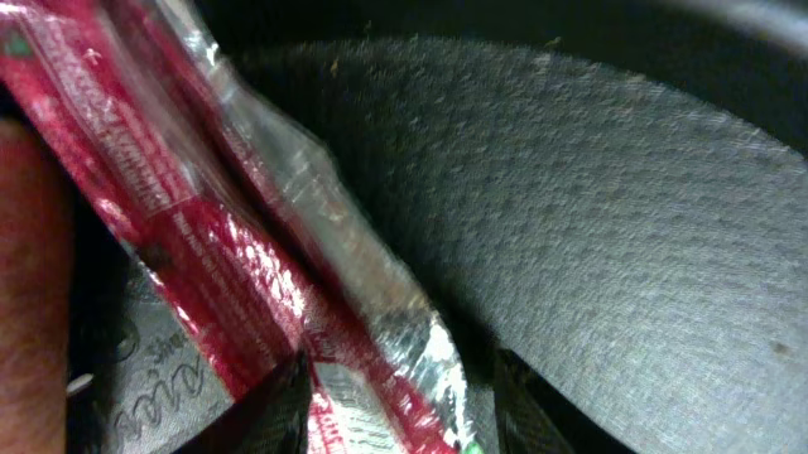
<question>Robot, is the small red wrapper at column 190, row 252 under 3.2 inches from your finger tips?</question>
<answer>yes</answer>
